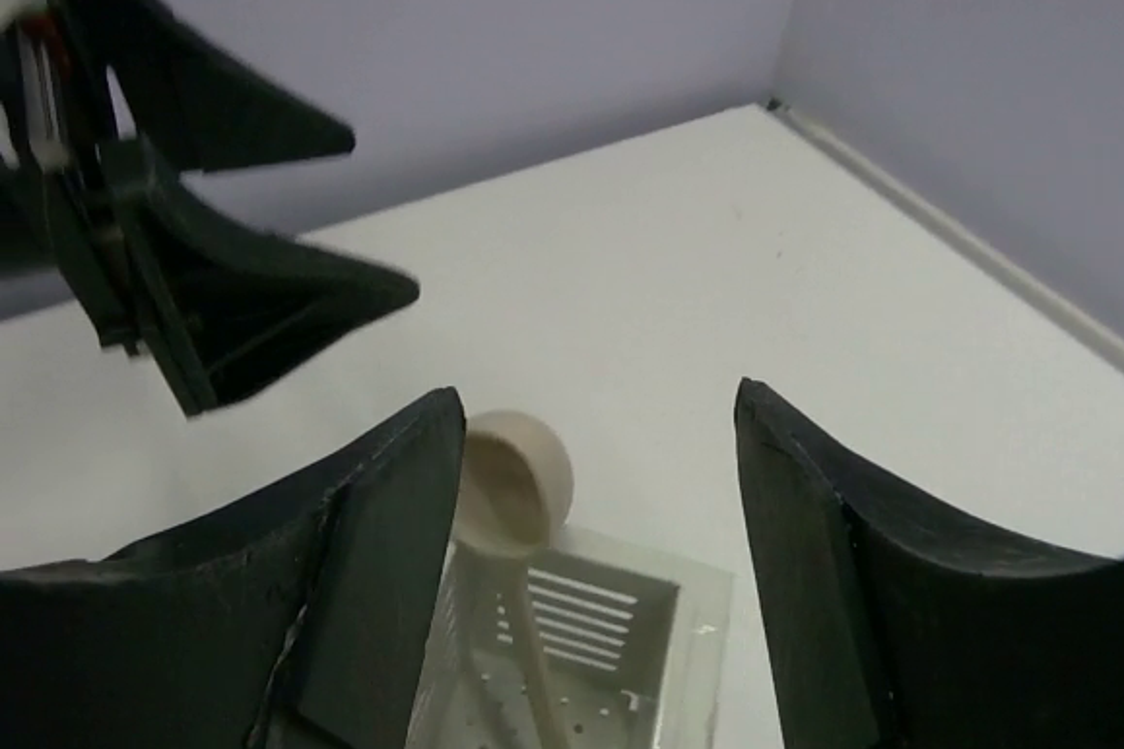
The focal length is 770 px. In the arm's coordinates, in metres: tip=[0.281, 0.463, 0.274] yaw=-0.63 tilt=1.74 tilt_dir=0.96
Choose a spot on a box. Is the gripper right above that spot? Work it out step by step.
Box: at (622, 629)
Going straight down, the gripper lands at: (559, 725)
Error right in the picture ≈ 0.020 m
Error up in the picture ≈ 0.032 m
Picture right, in the arm's axes = (cos(yaw), sin(yaw)) = (cos(-0.63), sin(-0.63)) = (0.808, -0.589)
Picture up, in the arm's axes = (-sin(yaw), cos(yaw)) = (0.589, 0.808)
Move = error right * picture right + error up * picture up = 0.020 * (0.808, -0.589) + 0.032 * (0.589, 0.808) = (0.035, 0.014) m
Target = tip + move = (0.281, 0.463) + (0.035, 0.014) = (0.316, 0.477) m
Distance to move = sqrt(0.035^2 + 0.014^2) = 0.038 m
Lined up (within 0.02 m)? 0.038 >= 0.02, so no
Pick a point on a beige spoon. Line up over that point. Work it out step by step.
Beige spoon: at (515, 484)
Going straight down, the gripper lands at: (559, 725)
Error right in the picture ≈ -0.018 m
Error up in the picture ≈ 0.039 m
Picture right, in the arm's axes = (cos(yaw), sin(yaw)) = (cos(-0.63), sin(-0.63)) = (0.808, -0.589)
Picture up, in the arm's axes = (-sin(yaw), cos(yaw)) = (0.589, 0.808)
Move = error right * picture right + error up * picture up = -0.018 * (0.808, -0.589) + 0.039 * (0.589, 0.808) = (0.008, 0.042) m
Target = tip + move = (0.281, 0.463) + (0.008, 0.042) = (0.289, 0.505) m
Distance to move = sqrt(0.008^2 + 0.042^2) = 0.043 m
Lined up already (within 0.02 m)? 0.043 >= 0.02, so no
